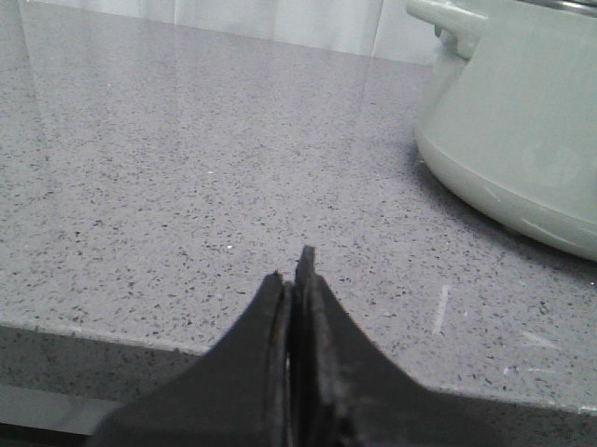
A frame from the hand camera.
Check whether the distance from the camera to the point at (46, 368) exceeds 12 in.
No

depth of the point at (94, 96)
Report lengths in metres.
0.414 m

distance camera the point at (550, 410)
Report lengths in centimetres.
18.1 cm

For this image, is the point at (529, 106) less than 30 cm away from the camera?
Yes

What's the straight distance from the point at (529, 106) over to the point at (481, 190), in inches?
2.2 in

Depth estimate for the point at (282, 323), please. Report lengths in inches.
4.1 in

